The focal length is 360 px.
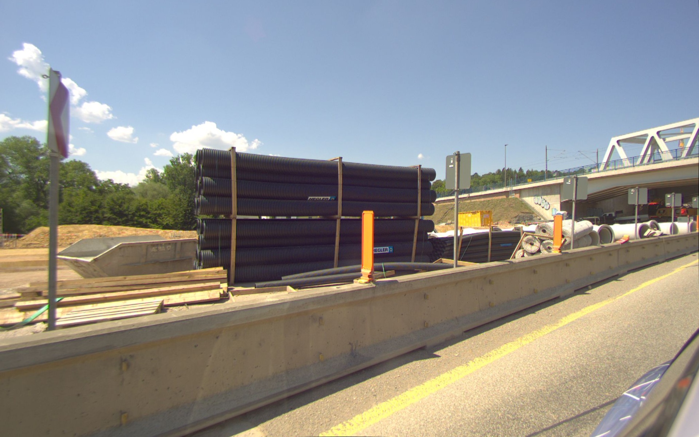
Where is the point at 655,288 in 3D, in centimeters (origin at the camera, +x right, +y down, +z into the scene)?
(646, 148, 751)

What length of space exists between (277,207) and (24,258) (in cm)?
1784

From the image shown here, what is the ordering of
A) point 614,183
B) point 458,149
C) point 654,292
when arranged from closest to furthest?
point 458,149 < point 654,292 < point 614,183

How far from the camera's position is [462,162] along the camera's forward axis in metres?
5.34

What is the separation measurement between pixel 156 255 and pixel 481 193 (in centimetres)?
7736

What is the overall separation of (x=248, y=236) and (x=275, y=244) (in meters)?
0.68

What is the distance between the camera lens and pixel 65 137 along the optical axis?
2579 mm

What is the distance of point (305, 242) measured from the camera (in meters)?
8.42

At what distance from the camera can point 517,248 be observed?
12.5 m

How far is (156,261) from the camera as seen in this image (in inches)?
387

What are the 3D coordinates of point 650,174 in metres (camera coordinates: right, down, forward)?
(38.53, -4.80, 45.59)

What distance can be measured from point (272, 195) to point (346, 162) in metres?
1.94

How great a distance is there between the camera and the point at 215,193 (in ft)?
23.5

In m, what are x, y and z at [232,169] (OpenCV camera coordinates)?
(-2.26, -0.87, 7.26)

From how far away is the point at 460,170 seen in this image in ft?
17.5

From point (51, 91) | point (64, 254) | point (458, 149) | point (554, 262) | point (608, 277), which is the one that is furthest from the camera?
point (64, 254)

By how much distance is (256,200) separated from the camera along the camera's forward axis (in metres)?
7.55

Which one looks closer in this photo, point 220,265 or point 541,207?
point 220,265

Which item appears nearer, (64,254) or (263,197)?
(263,197)

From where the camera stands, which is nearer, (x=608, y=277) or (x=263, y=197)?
(x=263, y=197)

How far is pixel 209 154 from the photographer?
7.05m

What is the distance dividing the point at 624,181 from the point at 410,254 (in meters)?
53.3

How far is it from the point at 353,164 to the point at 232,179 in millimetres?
2896
